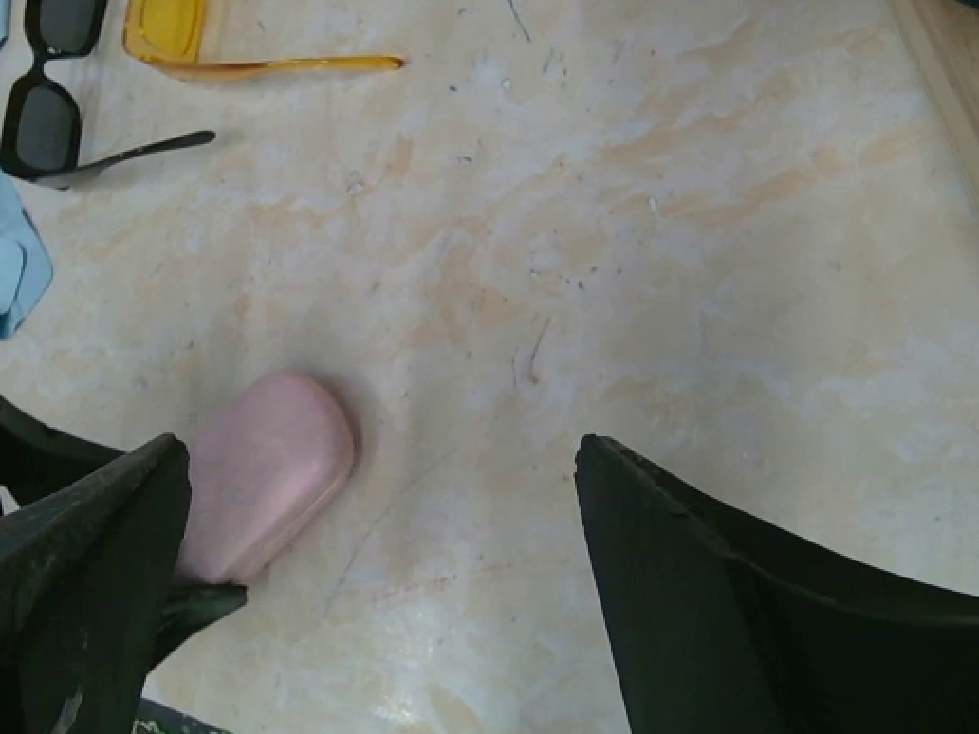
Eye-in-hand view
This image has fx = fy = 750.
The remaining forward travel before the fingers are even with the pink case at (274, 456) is 3 inches.
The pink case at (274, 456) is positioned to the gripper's left.
